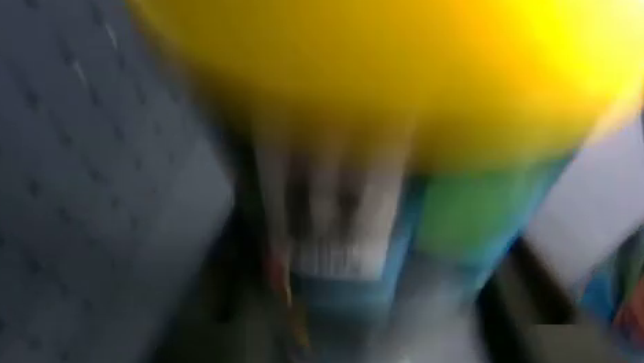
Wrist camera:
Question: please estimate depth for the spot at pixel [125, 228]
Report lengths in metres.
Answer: About 0.240 metres from the camera.

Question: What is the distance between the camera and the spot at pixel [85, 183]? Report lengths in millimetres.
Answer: The camera is 212 millimetres from the spot at pixel [85, 183].

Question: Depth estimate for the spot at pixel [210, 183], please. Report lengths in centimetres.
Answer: Depth: 25.6 centimetres.

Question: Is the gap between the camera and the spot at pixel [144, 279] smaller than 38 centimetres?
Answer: Yes.

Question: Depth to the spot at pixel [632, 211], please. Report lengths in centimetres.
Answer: I'd estimate 22.9 centimetres.

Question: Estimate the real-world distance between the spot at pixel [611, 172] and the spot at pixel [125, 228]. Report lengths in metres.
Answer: About 0.265 metres apart.

